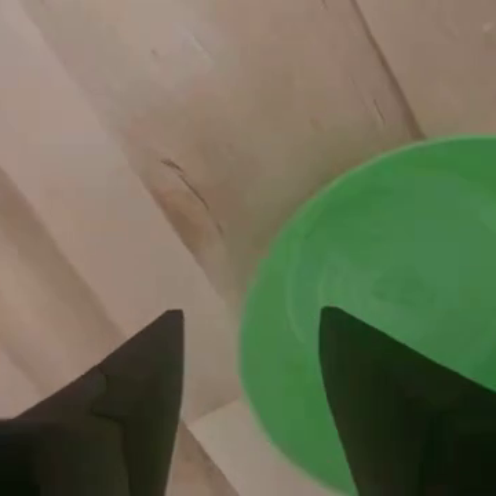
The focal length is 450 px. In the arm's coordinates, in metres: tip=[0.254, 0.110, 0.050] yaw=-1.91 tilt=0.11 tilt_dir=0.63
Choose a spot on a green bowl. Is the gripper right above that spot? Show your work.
Green bowl: at (478, 241)
Spot straight below the gripper: (256, 253)
Gap right in the image: about 0.078 m
Gap up in the image: about 0.006 m
Image right, in the arm's axes = (cos(yaw), sin(yaw)) = (cos(-1.91), sin(-1.91)) = (-0.333, -0.943)
Image up, in the arm's axes = (-sin(yaw), cos(yaw)) = (0.943, -0.333)
Move = gap right * image right + gap up * image up = 0.078 * (-0.333, -0.943) + 0.006 * (0.943, -0.333) = (-0.020, -0.076) m
Target = tip + move = (0.254, 0.110) + (-0.020, -0.076) = (0.234, 0.034) m
Distance to move = sqrt((-0.020)^2 + (-0.076)^2) = 0.079 m
Lined up (within 0.02 m)? 0.079 >= 0.02, so no
